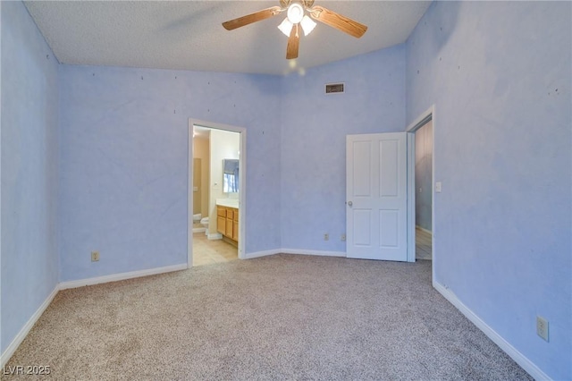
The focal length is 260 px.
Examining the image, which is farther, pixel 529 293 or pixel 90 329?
pixel 90 329

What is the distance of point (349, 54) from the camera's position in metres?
3.88

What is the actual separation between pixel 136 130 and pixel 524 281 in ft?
13.0

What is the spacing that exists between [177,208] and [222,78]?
201 cm

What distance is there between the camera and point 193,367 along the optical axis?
1619mm

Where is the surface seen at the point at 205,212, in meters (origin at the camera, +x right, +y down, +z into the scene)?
(-2.19, 0.59, 7.15)

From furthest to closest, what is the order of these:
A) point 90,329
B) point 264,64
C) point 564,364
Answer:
point 264,64 → point 90,329 → point 564,364

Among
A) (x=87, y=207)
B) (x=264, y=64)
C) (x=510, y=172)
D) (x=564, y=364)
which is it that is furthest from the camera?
(x=264, y=64)

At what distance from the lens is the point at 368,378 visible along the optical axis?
152 centimetres

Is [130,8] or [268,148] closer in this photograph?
[130,8]

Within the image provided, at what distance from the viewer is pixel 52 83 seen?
8.97ft

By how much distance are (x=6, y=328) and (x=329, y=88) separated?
4.37 metres

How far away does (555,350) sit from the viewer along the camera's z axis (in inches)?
55.2

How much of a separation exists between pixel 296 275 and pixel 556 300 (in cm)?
237

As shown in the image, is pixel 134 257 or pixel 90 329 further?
pixel 134 257

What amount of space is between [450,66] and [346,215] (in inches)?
93.0

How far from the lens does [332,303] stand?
8.21 feet

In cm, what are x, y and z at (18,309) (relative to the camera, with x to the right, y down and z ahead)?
(-193, 86, 191)

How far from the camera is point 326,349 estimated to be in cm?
180

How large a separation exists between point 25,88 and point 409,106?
13.7ft

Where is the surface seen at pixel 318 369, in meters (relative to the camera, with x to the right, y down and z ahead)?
(0.20, 1.08, 1.59)

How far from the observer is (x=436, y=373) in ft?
5.14

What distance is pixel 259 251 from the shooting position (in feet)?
13.9
